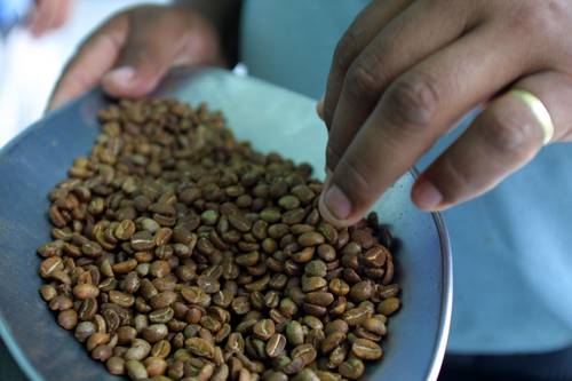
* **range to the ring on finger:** 31.0 cm
